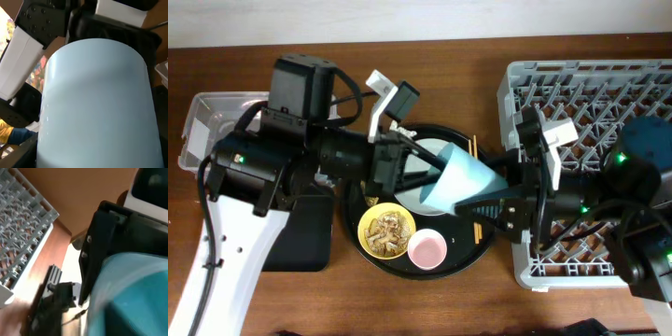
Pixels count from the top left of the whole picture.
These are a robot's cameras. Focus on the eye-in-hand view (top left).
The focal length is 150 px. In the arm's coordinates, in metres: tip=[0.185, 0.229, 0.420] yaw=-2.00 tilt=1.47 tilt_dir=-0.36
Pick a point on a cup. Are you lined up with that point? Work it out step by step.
Cup: at (96, 102)
Spot straight below the gripper: (95, 138)
Error right in the picture: about 0.021 m
Error up in the picture: about -0.009 m, after correcting for the viewing angle (in raw pixels, the point is above the landing spot)
Picture right, in the arm's axes = (cos(yaw), sin(yaw)) = (cos(-2.00), sin(-2.00)) = (-0.416, -0.909)
Picture up, in the arm's axes = (-sin(yaw), cos(yaw)) = (0.909, -0.416)
Move = error right * picture right + error up * picture up = 0.021 * (-0.416, -0.909) + (-0.009) * (0.909, -0.416) = (-0.017, -0.015) m
New position = tip + move = (0.185, 0.229) + (-0.017, -0.015) = (0.168, 0.214) m
Distance to move = sqrt((-0.017)^2 + (-0.015)^2) = 0.023 m
Lined up (within 0.02 m)? 0.023 >= 0.02, so no
